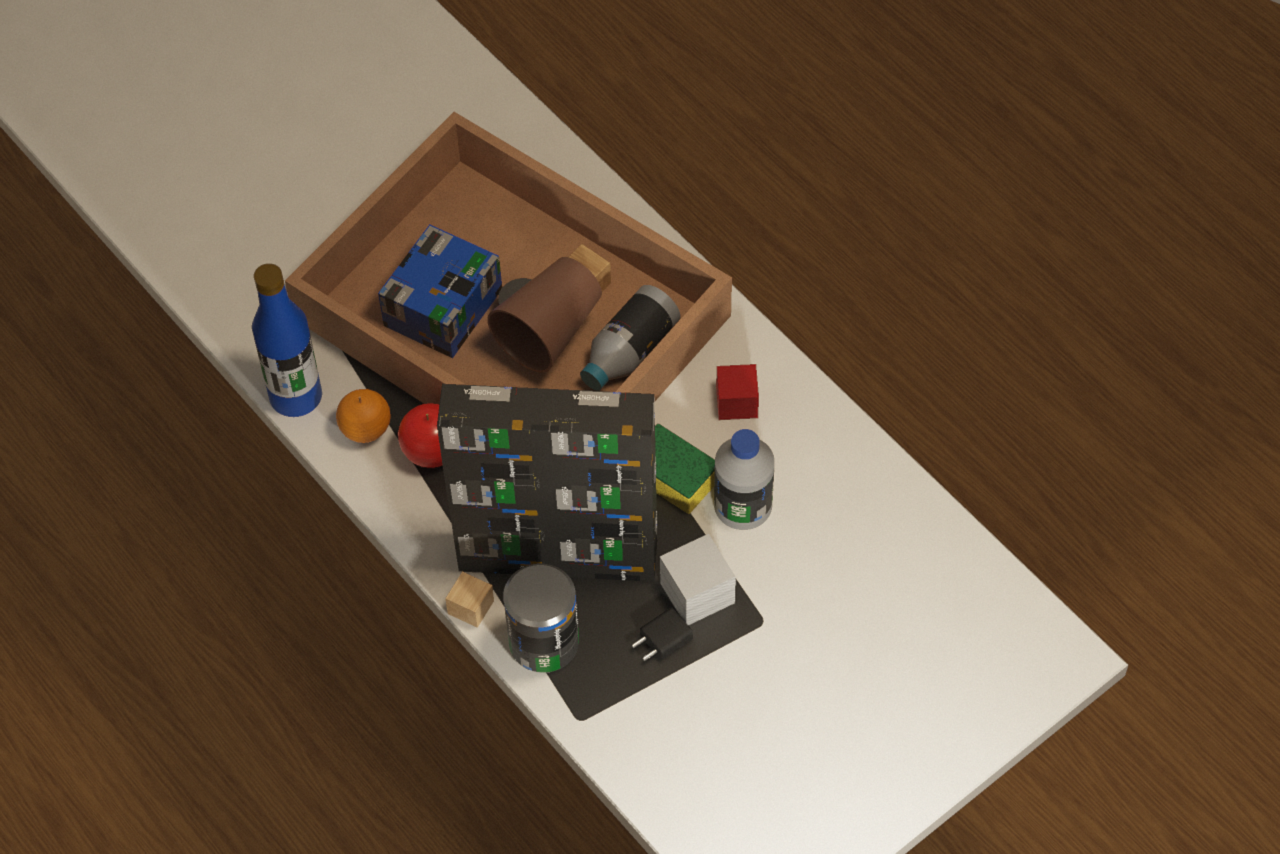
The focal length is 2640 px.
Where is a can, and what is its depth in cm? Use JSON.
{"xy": [541, 617], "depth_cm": 267.6}
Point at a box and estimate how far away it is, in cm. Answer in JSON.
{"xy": [440, 291], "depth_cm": 294.4}
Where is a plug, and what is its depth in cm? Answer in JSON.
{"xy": [665, 634], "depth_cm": 276.5}
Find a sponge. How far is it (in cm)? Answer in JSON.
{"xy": [681, 470], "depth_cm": 285.0}
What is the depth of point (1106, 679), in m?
2.753
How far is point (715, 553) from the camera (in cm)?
277.2
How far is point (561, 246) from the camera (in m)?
3.056
